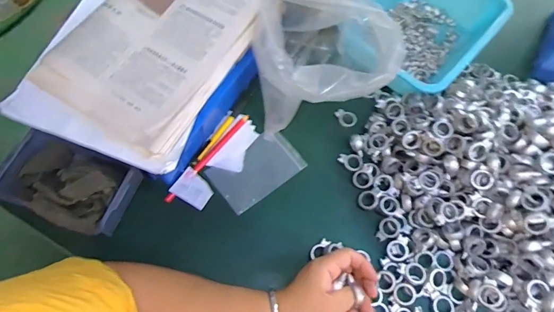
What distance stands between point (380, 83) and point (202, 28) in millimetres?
232

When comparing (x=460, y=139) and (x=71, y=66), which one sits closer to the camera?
(x=71, y=66)

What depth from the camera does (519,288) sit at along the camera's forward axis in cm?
42.0

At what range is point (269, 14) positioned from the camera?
42.2cm

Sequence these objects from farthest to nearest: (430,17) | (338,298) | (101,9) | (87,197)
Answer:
(430,17) → (101,9) → (87,197) → (338,298)

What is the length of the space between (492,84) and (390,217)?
0.258 m

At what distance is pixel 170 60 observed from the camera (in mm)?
438

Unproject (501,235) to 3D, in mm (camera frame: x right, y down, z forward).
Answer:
(294, 104, 462)

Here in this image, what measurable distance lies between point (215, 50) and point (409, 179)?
30.4cm

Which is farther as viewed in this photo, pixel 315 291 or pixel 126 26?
pixel 126 26

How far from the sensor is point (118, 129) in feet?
1.352

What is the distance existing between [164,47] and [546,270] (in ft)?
1.754

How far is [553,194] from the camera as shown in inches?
16.80

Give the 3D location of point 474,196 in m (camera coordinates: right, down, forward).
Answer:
(0.260, 0.053, 0.464)

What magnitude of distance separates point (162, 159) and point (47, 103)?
174 millimetres

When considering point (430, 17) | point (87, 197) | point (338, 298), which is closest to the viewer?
point (338, 298)

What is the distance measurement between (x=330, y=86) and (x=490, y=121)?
23.2 centimetres

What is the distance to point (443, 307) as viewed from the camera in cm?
43.6

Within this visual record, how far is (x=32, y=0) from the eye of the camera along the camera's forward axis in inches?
62.84

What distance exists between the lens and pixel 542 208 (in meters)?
0.424

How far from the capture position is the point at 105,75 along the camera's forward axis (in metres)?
0.437

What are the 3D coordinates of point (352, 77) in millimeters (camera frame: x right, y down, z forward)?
(89, -93, 414)
